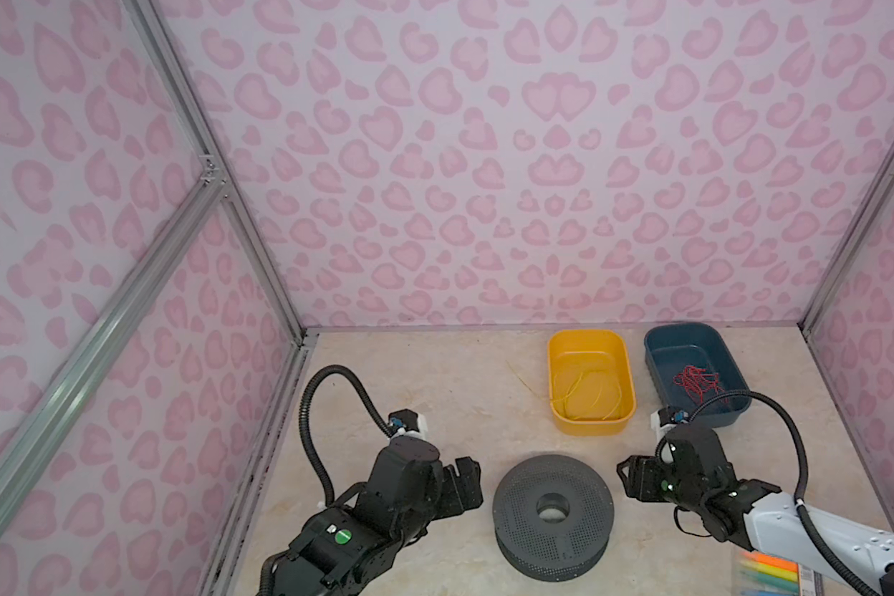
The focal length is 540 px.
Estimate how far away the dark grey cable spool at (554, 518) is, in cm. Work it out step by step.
True size: about 19.5 cm
Edge pixels: (493, 518), (614, 518)
Size in the image = 614 - 493 = 121 px
Distance from the camera = focal length * true size / size in the image = 540 * 19.5 / 121 = 87.0 cm
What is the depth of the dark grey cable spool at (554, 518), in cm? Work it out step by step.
True size: about 20.6 cm
Edge pixels: (554, 455), (554, 582)
Size in the image = 582 - 455 = 127 px
Distance from the camera = focal length * true size / size in the image = 540 * 20.6 / 127 = 87.6 cm
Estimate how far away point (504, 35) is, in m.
0.822
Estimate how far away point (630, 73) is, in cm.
86.5
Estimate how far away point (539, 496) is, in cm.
89.0
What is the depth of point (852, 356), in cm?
112.2
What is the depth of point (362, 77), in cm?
86.0
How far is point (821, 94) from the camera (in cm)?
88.4
